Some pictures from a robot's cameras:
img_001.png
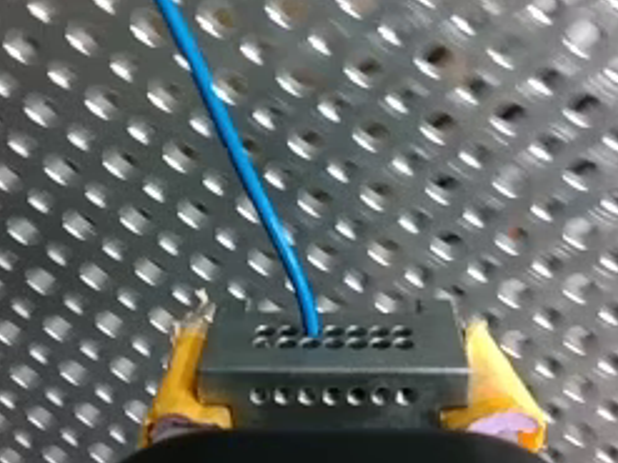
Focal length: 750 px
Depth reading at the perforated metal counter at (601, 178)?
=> Estimated at 22.3 cm.
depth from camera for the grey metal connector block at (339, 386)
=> Somewhere near 11.3 cm.
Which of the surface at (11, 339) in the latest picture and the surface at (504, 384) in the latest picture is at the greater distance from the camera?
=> the surface at (11, 339) in the latest picture
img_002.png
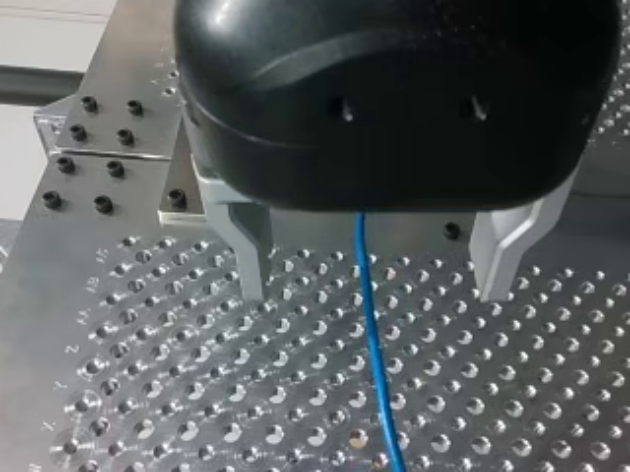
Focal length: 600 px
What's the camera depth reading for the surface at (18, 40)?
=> 154.7 cm, roughly.
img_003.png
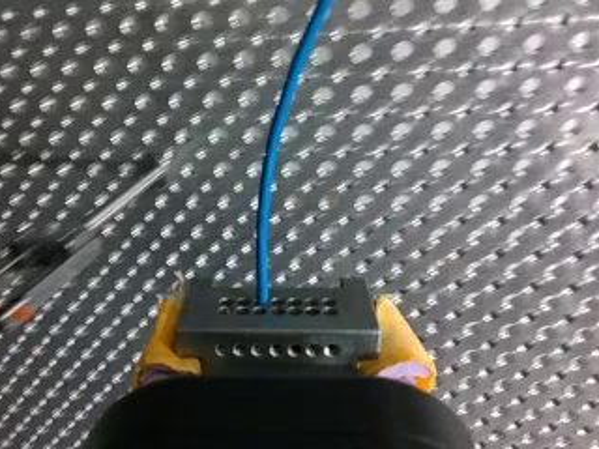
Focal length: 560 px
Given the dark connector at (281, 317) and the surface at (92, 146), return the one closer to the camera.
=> It looks like the dark connector at (281, 317) is nearer.
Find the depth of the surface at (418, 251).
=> 32.6 cm.
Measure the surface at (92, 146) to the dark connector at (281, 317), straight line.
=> Approximately 25.3 cm.
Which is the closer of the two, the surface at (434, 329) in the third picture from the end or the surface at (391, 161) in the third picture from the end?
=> Closer: the surface at (434, 329) in the third picture from the end
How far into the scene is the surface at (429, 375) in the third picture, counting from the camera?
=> Depth: 11.6 cm.
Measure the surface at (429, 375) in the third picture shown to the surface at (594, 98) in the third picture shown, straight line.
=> ~21.7 cm
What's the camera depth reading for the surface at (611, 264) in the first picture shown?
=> It's about 23.6 cm away.
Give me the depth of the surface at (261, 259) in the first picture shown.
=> 25.1 cm.
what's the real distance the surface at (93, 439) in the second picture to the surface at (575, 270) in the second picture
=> I get 28.4 cm.
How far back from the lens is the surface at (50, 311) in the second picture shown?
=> It's 31.4 cm away.
